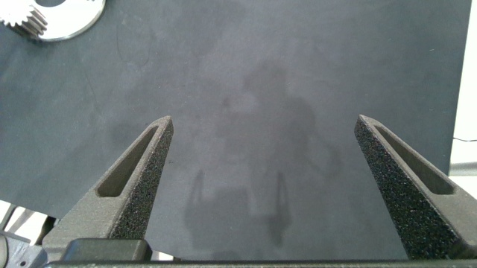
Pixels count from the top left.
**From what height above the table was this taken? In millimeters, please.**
312

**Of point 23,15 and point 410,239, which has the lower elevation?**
point 23,15

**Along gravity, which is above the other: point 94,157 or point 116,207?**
point 116,207

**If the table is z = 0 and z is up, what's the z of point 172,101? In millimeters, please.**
0

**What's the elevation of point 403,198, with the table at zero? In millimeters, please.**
225

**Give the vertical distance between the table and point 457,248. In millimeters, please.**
245

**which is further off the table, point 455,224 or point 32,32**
point 455,224

